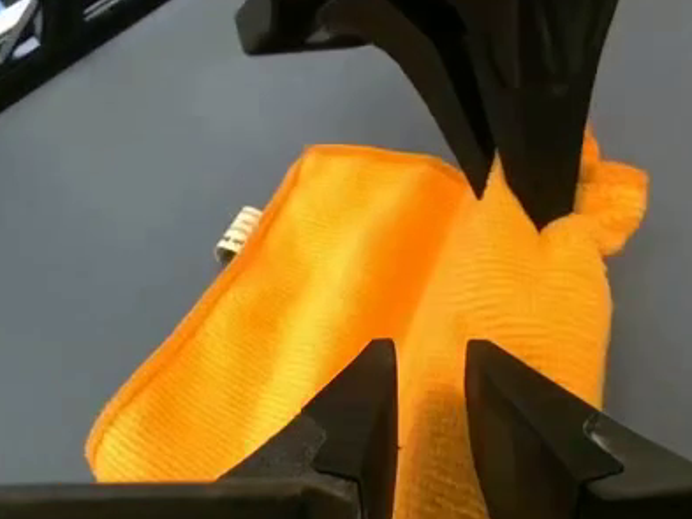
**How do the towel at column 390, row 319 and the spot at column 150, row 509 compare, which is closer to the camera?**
Looks like the spot at column 150, row 509.

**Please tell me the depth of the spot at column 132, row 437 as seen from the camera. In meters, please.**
Depth: 0.179 meters.

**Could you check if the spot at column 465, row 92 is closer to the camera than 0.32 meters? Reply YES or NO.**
YES.

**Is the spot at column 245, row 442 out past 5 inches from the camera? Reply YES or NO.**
YES.

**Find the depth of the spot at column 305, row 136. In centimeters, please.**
24.9 centimeters.

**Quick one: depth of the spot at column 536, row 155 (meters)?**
It's about 0.134 meters away.

